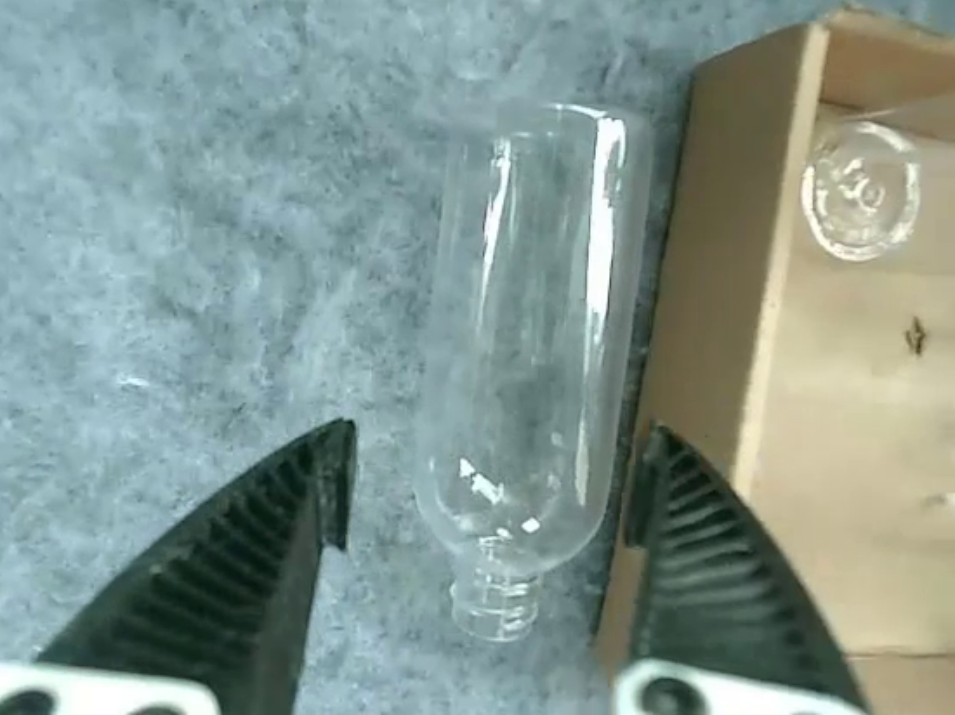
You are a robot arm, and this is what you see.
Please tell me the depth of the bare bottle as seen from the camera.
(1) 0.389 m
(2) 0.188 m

(2)

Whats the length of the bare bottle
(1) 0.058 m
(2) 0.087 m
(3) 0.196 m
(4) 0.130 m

(4)

